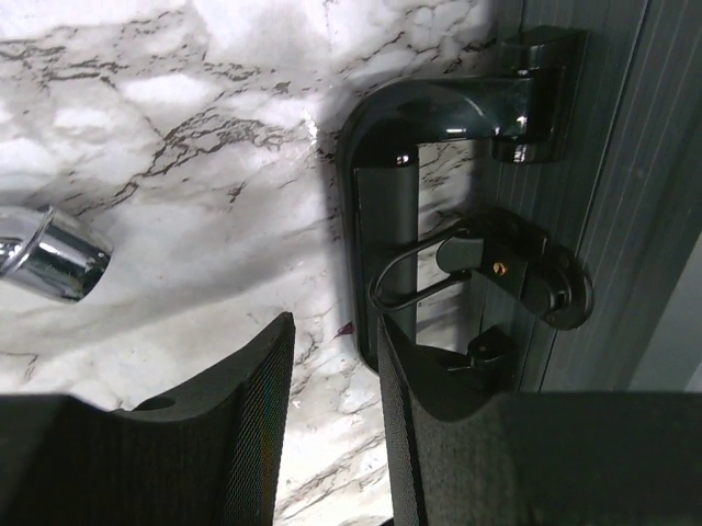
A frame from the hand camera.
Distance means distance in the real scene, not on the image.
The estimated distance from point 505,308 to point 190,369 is 0.133 m.
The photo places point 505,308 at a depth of 0.185 m.
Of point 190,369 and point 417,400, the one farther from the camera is point 190,369.
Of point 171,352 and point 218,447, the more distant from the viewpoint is point 171,352.
